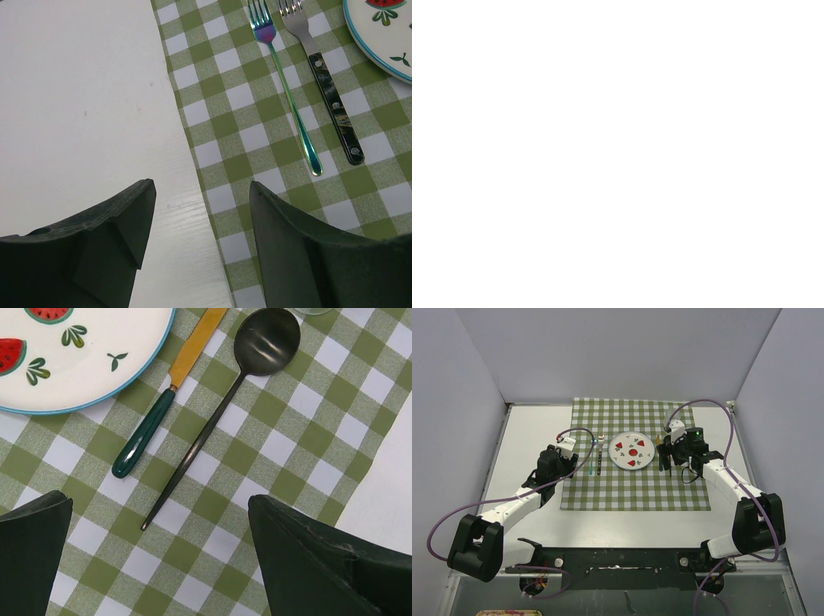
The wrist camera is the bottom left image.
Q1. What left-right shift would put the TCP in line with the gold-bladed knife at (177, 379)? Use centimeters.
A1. About 1.4 centimeters right, I think.

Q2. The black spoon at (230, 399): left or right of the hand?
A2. My answer: right.

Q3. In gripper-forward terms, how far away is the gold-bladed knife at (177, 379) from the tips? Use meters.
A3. 0.132 meters ahead.

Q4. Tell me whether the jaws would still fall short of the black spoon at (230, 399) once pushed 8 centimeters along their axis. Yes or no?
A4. yes

